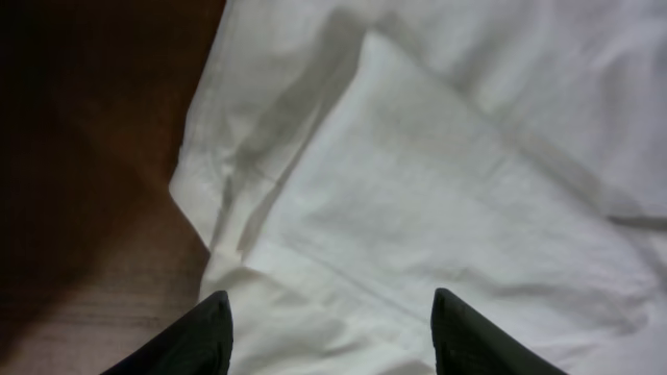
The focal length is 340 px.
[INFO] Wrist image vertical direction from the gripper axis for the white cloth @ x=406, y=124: up
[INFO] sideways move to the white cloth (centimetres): 4 right
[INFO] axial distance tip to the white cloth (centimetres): 10
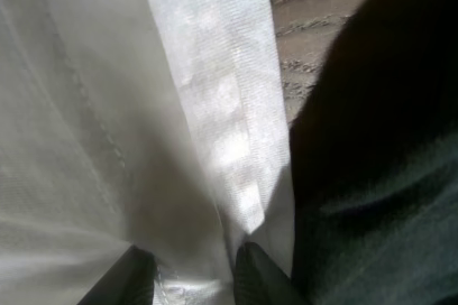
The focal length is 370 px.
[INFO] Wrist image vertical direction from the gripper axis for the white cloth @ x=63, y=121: up
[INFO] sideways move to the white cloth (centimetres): 3 left
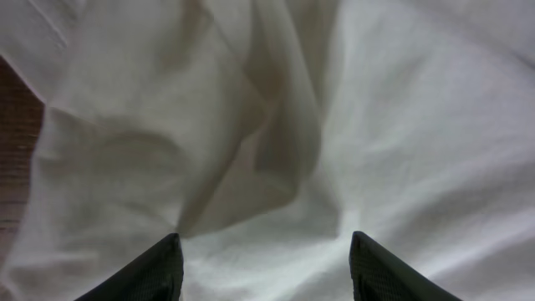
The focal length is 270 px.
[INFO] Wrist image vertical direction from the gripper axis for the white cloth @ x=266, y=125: up
